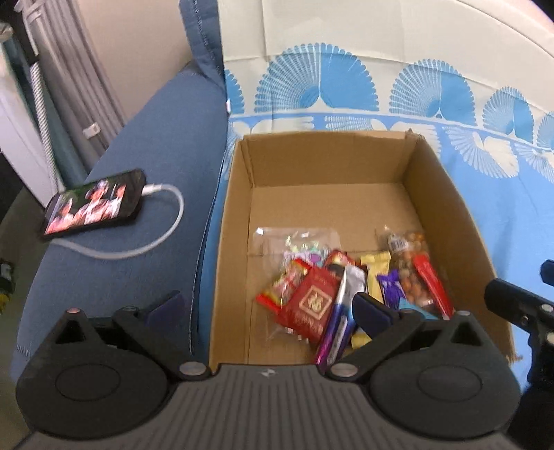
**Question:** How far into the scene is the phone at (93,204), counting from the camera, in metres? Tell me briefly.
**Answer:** The phone at (93,204) is at a depth of 0.247 metres.

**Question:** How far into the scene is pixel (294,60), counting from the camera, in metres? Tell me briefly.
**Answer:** Pixel (294,60) is at a depth of 0.455 metres.

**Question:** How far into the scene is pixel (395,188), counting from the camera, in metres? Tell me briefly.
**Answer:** Pixel (395,188) is at a depth of 0.400 metres.

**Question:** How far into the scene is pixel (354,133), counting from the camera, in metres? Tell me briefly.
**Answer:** Pixel (354,133) is at a depth of 0.341 metres.

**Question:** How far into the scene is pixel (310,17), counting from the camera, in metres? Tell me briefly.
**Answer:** Pixel (310,17) is at a depth of 0.400 metres.

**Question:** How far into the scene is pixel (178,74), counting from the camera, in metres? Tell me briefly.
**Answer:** Pixel (178,74) is at a depth of 0.537 metres.

